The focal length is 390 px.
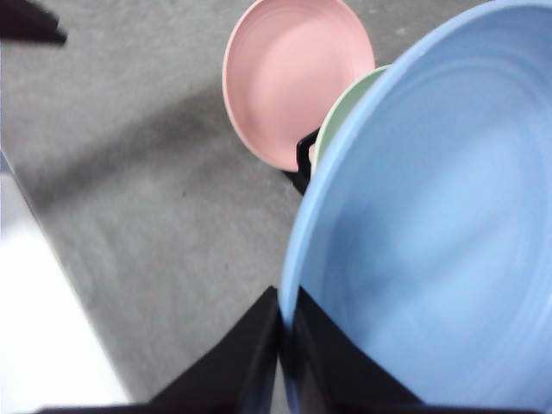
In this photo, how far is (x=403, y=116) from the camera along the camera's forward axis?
0.489 ft

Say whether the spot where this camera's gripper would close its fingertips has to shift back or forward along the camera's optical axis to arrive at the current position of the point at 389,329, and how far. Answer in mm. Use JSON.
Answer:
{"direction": "forward", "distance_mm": 57}

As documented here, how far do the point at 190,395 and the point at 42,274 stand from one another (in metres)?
0.43

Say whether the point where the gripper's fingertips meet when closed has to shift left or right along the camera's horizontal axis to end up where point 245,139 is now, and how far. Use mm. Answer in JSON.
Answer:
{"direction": "left", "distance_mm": 42}

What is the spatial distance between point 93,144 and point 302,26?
30.1 cm

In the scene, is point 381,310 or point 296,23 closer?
point 381,310

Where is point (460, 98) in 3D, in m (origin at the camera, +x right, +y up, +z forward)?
(0.073, 0.044, 0.161)

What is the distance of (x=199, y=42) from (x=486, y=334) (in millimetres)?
563

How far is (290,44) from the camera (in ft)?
1.48

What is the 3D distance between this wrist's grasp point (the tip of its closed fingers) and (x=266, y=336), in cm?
3.2

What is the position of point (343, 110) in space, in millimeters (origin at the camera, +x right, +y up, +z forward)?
(55, 85, 349)

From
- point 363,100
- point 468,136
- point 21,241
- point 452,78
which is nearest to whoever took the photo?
point 363,100

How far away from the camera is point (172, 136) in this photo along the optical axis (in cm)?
51.3

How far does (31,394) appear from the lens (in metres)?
0.36

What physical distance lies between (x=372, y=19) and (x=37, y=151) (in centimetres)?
52.9

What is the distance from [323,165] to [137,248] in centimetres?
37.1

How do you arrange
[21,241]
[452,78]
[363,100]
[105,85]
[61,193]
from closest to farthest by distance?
1. [363,100]
2. [452,78]
3. [21,241]
4. [61,193]
5. [105,85]

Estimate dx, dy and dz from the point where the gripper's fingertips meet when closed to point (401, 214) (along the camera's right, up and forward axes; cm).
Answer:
(5.1, 2.6, 4.7)

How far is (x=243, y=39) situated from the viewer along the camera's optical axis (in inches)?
16.81

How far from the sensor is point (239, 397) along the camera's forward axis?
0.224 ft

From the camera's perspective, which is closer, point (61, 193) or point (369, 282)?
point (369, 282)

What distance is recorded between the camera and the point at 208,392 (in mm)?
69

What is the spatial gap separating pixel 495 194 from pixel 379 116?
0.09 m

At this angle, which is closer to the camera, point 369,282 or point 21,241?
point 369,282

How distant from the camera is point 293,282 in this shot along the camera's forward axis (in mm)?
108

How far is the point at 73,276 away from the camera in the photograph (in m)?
0.42

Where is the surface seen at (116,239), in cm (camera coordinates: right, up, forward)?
(-18.7, -3.8, 43.8)
